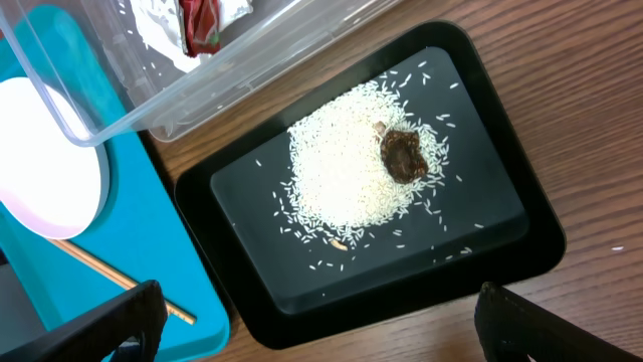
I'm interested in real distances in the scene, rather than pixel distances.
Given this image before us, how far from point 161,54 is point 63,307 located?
38.8cm

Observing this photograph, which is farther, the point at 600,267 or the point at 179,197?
the point at 179,197

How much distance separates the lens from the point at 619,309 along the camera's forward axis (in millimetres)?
245

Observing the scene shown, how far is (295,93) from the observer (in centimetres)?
28.2

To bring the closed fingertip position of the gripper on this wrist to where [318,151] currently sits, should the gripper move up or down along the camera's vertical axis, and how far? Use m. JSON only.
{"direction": "up", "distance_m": 0.060}

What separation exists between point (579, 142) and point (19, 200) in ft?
1.92

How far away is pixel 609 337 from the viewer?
0.25 metres

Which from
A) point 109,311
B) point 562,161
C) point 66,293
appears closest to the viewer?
point 109,311

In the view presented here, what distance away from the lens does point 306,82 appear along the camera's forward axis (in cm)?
27.7

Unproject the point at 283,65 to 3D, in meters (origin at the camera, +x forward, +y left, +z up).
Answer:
(0.274, 0.029, 0.096)

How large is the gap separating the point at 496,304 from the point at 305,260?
24.5 centimetres

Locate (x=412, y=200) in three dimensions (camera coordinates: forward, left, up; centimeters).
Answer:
(27.2, -7.8, -1.7)

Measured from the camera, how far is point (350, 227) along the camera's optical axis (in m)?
0.29

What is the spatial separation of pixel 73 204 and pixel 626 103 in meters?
0.53

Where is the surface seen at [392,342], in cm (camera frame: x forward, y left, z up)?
(30.8, -7.0, -15.4)

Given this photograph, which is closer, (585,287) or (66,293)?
(585,287)

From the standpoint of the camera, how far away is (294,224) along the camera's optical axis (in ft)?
1.02

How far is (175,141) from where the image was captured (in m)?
0.33

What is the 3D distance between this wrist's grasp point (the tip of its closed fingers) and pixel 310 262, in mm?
226

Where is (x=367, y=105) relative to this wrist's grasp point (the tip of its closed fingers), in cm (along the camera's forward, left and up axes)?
(16.9, -3.9, 9.5)

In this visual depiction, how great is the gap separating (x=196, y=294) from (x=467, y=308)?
11.14 inches

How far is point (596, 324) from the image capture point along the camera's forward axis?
25.1 cm

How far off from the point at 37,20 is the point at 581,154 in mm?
519

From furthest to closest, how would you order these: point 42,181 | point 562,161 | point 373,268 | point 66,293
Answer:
1. point 66,293
2. point 42,181
3. point 373,268
4. point 562,161

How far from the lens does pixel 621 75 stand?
21.4 centimetres

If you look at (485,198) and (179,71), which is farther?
(179,71)

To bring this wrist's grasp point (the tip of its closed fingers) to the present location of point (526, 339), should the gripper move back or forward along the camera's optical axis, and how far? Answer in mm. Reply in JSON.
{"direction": "back", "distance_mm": 23}
